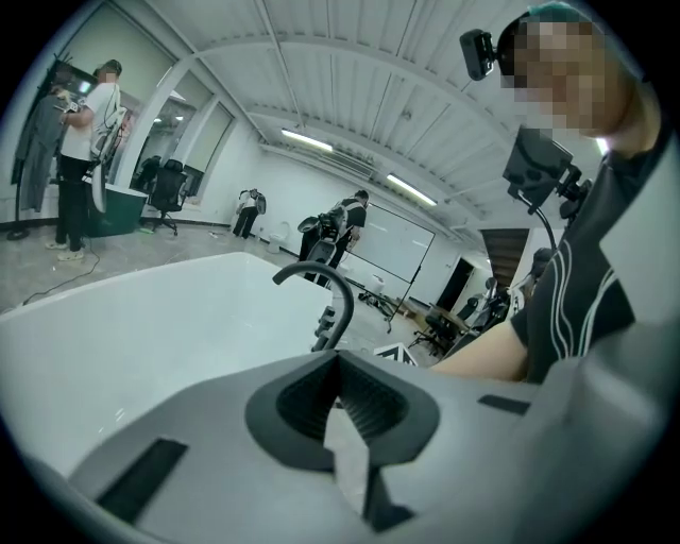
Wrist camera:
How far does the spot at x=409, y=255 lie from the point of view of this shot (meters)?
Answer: 2.306m or so.
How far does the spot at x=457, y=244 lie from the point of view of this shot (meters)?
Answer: 3.993m or so.
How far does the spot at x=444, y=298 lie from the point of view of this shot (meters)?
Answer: 4.024m or so.
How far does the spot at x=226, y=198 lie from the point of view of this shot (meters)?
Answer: 3.319m or so.
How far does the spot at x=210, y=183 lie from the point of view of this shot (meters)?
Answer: 2.634m or so.
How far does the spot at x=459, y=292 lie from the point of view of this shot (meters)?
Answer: 3.966m or so.
